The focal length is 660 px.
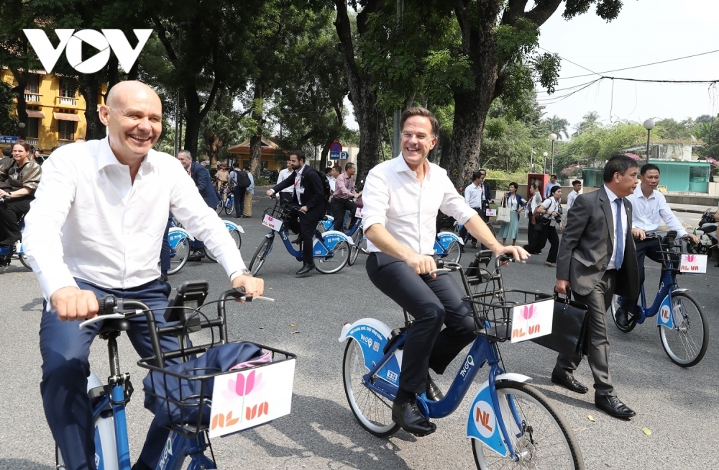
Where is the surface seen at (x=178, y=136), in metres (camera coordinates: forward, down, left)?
(31.19, -4.62, 8.49)

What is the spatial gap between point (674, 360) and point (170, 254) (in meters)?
6.74

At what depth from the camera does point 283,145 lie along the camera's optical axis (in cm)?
5134

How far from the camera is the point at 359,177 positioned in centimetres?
2317

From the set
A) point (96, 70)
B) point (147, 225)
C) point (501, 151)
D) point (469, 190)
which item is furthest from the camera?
point (501, 151)

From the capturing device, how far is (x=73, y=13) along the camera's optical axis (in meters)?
21.1

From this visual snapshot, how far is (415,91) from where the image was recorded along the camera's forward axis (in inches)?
672

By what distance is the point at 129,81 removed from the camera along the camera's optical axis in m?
2.69

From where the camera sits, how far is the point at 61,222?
2.38 metres

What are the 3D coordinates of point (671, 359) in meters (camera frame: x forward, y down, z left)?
(5.90, 1.11, -2.78)

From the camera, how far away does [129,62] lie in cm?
2478

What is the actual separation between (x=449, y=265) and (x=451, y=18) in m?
18.7

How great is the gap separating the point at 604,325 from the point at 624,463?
1.25 metres

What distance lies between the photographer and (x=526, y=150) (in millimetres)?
68375

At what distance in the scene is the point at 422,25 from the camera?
18750 mm

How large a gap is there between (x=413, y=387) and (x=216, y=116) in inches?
2168

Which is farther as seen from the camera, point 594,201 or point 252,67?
point 252,67

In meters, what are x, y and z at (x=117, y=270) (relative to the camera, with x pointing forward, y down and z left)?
(2.62, 0.14, 0.96)

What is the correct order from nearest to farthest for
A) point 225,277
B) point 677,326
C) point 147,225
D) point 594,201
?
1. point 147,225
2. point 594,201
3. point 677,326
4. point 225,277

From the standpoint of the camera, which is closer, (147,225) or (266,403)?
(266,403)

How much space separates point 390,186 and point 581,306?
201 cm

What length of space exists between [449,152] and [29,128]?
52.1 meters

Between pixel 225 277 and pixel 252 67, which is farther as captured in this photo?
pixel 252 67
